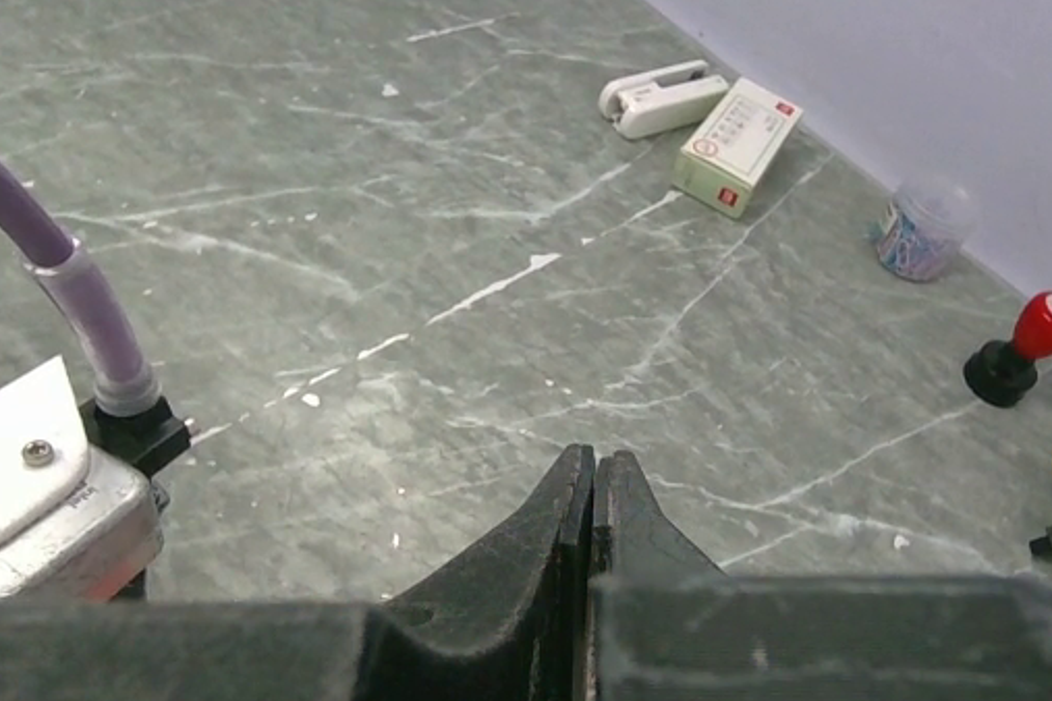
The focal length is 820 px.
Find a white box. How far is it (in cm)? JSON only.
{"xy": [725, 162], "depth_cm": 54.9}
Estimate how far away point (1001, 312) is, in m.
0.59
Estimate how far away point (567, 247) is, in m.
0.51
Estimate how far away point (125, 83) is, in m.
0.50
